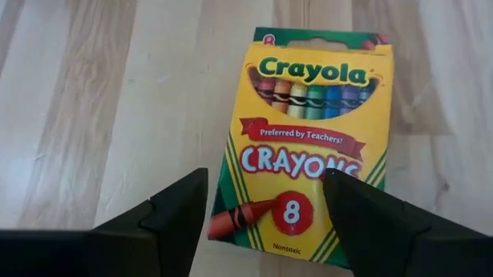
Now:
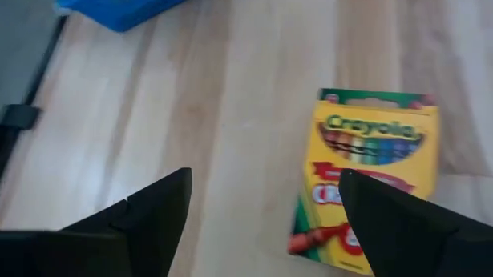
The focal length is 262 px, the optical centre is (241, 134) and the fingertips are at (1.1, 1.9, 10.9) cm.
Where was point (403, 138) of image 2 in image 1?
[352, 84]
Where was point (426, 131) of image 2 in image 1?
[380, 75]
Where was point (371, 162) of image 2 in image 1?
[314, 115]
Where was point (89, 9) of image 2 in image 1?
out of view
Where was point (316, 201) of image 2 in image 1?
[245, 169]
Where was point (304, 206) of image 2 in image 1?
[231, 177]
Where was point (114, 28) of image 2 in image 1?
out of view
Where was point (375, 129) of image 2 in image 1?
[319, 74]
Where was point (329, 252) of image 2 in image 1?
[261, 234]
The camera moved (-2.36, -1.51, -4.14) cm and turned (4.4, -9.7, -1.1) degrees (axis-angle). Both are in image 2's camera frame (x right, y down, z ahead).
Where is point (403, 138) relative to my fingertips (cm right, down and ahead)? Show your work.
In image 1: (352, 84)
Lens distortion: small
Corrected for the turn = (352, 84) rotated by (-4.4, 9.7, 1.1) degrees = (408, 104)
Disparity in y = 104 − 138 = -34 px
Pixels from centre = 104 − 134 = -30 px
Depth = (focal length × move down − pixels from centre × move ahead) / disparity = (262 × (-1.51) − (-30) × (-4.14)) / (-34) = (-395.62 − 124.2) / (-34) = -519.82 / (-34) = 15.3 cm
Right of the camera = (x − centre x) × depth / focal length = (403 − 241) × 15.3 / 262 = 9.5 cm
Down from the camera = (y − centre y) × depth / focal length = (138 − 134) × 15.3 / 262 = 0.2 cm
From the fingertips = (right, down, depth) − fingertips = (9.5, 0.2, 15.3) − (1.1, 1.9, 10.9) = (8.4, -1.7, 4.4) cm
Is that point where the fingertips would close? no
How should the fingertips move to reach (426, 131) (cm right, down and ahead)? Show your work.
In image 1: (380, 75)
Lens distortion: small
Corrected for the turn = (380, 75) rotated by (-4.4, 9.7, 1.1) degrees = (441, 94)
Disparity in y = 94 − 131 = -37 px
Pixels from centre = 94 − 134 = -40 px
Depth = (focal length × move down − pixels from centre × move ahead) / disparity = (262 × (-1.51) − (-40) × (-4.14)) / (-37) = (-395.62 − 165.6) / (-37) = -561.22 / (-37) = 15.2 cm
Right of the camera ≈ 10.9 cm
Down from the camera ≈ -0.2 cm
From the fingertips = (right, down, depth) − fingertips = (10.9, -0.2, 15.2) − (1.1, 1.9, 10.9) = (9.8, -2.1, 4.3) cm
Is that point where the fingertips would close? no
